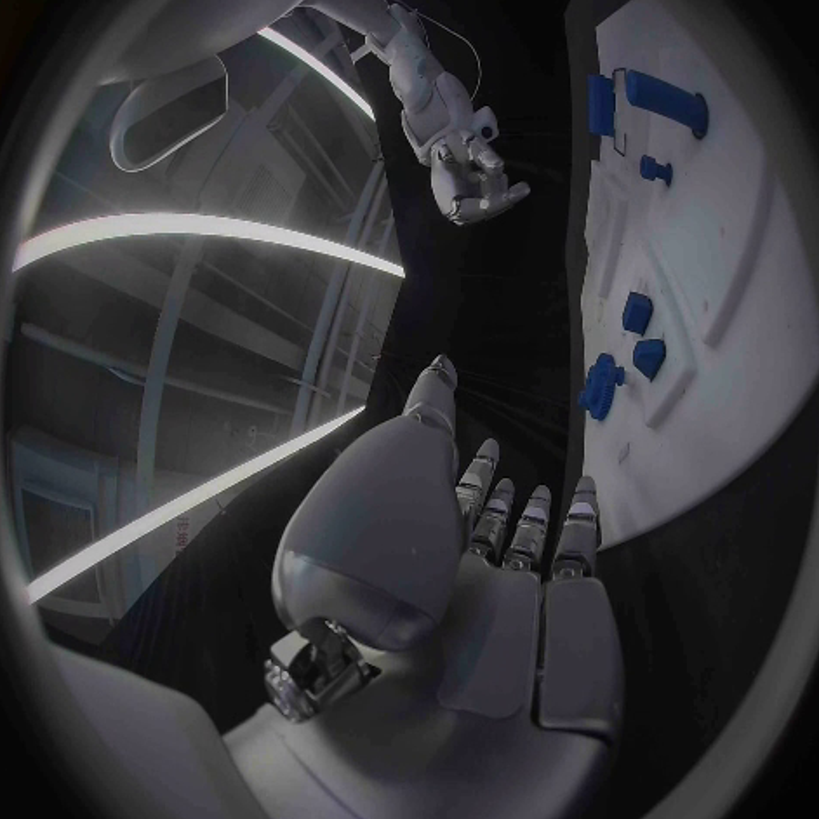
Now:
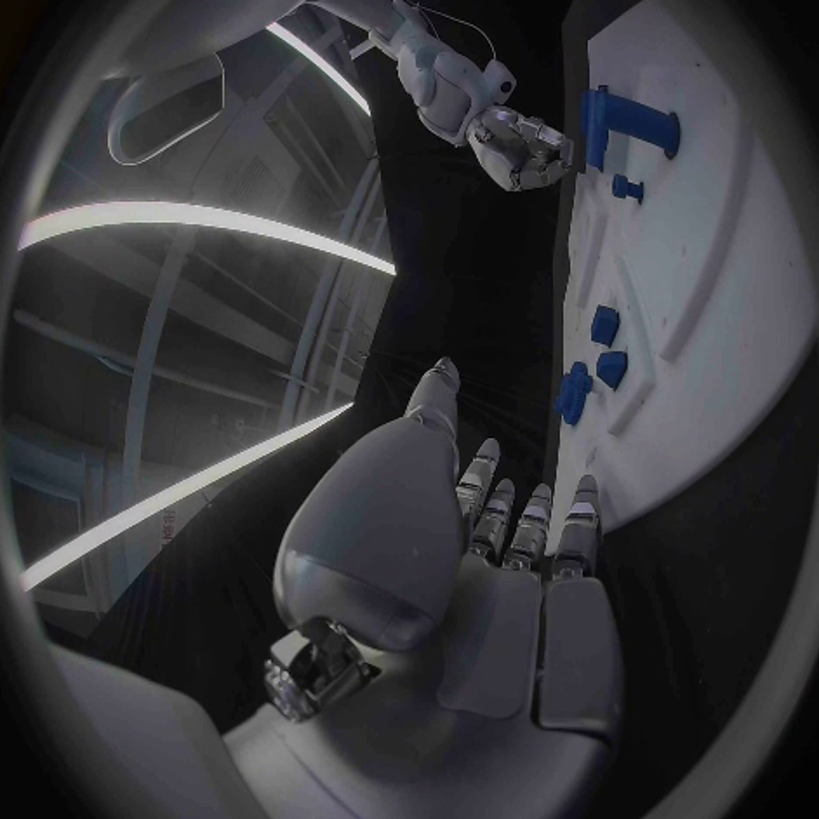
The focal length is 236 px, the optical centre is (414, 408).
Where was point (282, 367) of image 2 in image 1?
[293, 373]
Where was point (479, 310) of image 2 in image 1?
[490, 308]
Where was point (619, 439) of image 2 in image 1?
[658, 431]
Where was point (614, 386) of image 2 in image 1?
[651, 376]
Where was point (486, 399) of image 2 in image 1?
[499, 397]
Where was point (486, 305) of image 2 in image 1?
[496, 302]
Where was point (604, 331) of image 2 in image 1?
[637, 318]
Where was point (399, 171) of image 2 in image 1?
[404, 172]
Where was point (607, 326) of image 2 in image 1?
[641, 313]
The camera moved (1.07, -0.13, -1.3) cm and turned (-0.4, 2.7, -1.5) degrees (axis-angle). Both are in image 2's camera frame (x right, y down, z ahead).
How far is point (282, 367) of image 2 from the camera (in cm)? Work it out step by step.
Same point in image 1: (293, 373)
Lens distortion: too large to triangulate
Estimated depth ≈ 222.1 cm
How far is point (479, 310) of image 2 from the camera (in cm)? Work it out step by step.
Same point in image 1: (490, 308)
Lens distortion: too large to triangulate
Estimated depth ≈ 135.1 cm
